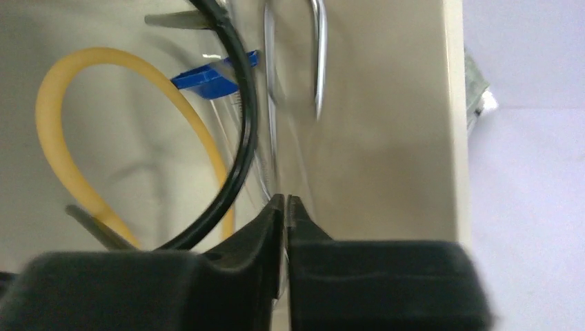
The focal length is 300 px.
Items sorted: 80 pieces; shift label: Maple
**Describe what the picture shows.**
A dark gripper reaches into a pale bin holding a yellow tube, a black curved tube, bent metal pieces and a clear item with a blue part.

**Say how far point x=538, y=154 is from point x=387, y=149. Use inches. Round it. Digits only.**
13

**So how far away from us is point x=504, y=192 in this picture in inches? Round it. Digits only.**
14

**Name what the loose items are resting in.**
A pale beige bin

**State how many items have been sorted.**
80 pieces

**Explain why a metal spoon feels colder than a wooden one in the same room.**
Metal conducts heat away from your hand faster than wood does.

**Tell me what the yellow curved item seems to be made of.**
It seems to be made of flexible rubber or plastic tubing.

**What's the range from the camera to point x=201, y=146 in inches? Round it. Digits only.**
8

**Can you tell me which is farther away, point x=513, y=137 or the beige bin at x=386, y=138?**
point x=513, y=137

